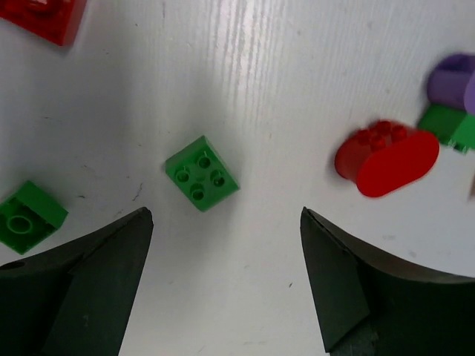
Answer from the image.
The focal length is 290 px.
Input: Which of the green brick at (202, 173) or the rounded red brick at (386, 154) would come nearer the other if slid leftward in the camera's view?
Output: the rounded red brick
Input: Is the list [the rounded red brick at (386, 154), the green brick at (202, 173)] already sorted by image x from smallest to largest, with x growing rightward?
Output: no
